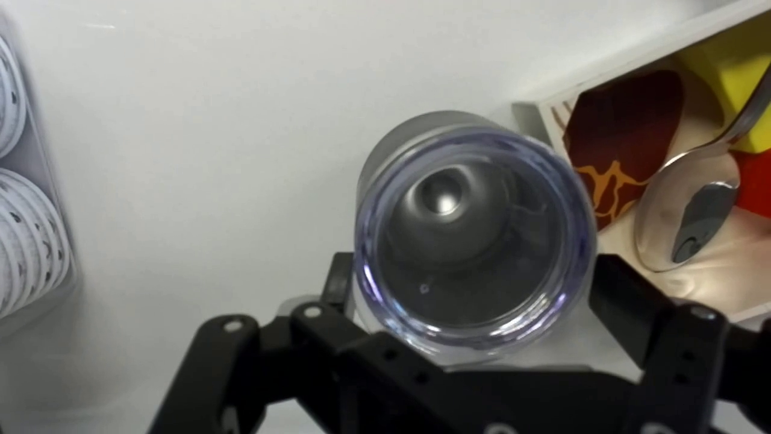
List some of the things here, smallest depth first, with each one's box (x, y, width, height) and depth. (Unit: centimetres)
- yellow block: [676, 13, 95, 140], 20.3 cm
- white tray: [513, 0, 258, 321], 23.1 cm
- metal spoon: [634, 65, 137, 206], 23.4 cm
- clear plastic container: [0, 15, 81, 330], 27.5 cm

